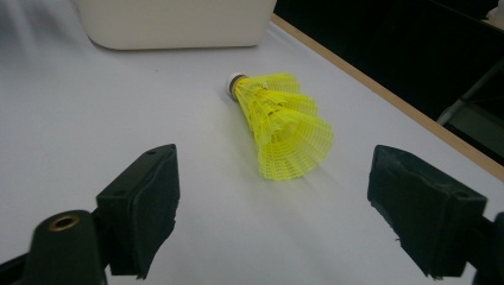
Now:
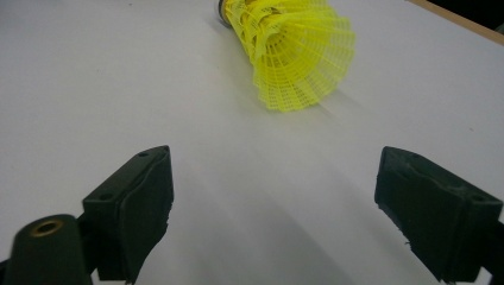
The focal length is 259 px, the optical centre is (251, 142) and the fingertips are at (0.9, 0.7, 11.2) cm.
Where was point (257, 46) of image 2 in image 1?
[262, 132]
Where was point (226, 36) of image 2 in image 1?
[233, 108]
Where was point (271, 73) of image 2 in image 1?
[269, 147]
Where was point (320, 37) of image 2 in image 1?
[308, 127]
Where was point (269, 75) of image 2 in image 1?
[267, 150]
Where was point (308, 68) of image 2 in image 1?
[297, 147]
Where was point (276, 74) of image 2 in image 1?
[272, 148]
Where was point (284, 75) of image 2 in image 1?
[278, 150]
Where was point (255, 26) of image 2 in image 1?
[262, 115]
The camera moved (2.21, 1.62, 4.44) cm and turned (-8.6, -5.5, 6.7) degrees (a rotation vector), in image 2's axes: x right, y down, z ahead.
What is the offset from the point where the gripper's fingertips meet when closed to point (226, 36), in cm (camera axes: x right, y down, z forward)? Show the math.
Match in image 1: (233, 108)
Lens distortion: small
Without the rotation = (233, 108) rotated by (8.6, 5.5, -6.7) degrees = (251, 69)
Parallax in y = 69 - 36 = 33 px
Pixels from centre = 69 - 142 = -73 px
Depth = (focal length * move down - pixels from centre * move ahead) / parallax = (259 * 1.62 - (-73) * 4.44) / 33 = (419.58 - (-324.12)) / 33 = 743.7 / 33 = 22.5 cm
Right of the camera = (x - centre x) * depth / focal length = (226 - 251) * 22.5 / 259 = -2.2 cm
Down from the camera = (y - centre y) * depth / focal length = (36 - 142) * 22.5 / 259 = -9.2 cm
From the fingertips = (right, down, depth) - fingertips = (-2.2, -9.2, 22.5) - (0.9, 0.7, 11.2) = (-3.1, -9.9, 11.3) cm
Between the fingers? no
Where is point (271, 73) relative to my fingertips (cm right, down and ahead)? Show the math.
Match in image 1: (269, 147)
Lens distortion: small
Without the rotation = (269, 147) rotated by (8.6, 5.5, -6.7) degrees = (293, 104)
Parallax in y = 104 - 73 = 31 px
Pixels from centre = 104 - 142 = -38 px
Depth = (focal length * move down - pixels from centre * move ahead) / parallax = (259 * 1.62 - (-38) * 4.44) / 31 = (419.58 - (-168.72)) / 31 = 588.3 / 31 = 19.0 cm
Right of the camera = (x - centre x) * depth / focal length = (271 - 251) * 19.0 / 259 = 1.5 cm
Down from the camera = (y - centre y) * depth / focal length = (73 - 142) * 19.0 / 259 = -5.1 cm
From the fingertips = (right, down, depth) - fingertips = (1.5, -5.1, 19.0) - (0.9, 0.7, 11.2) = (0.6, -5.8, 7.8) cm
Between the fingers? no
